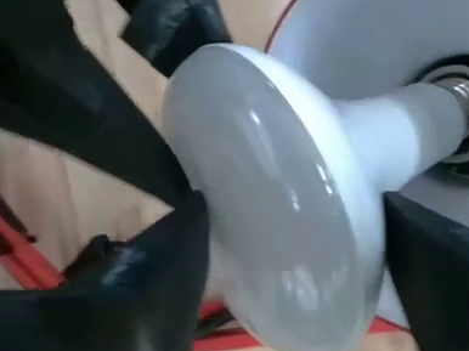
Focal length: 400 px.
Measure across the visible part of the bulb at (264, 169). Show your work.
Real span ~ 6.4 cm
Endpoints: (163, 118), (383, 229)
Apparent span = sqrt((383 - 163)**2 + (229 - 118)**2) = 246 px
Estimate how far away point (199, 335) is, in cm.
26.9
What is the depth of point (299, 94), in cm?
9.1
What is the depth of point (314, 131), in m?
0.09
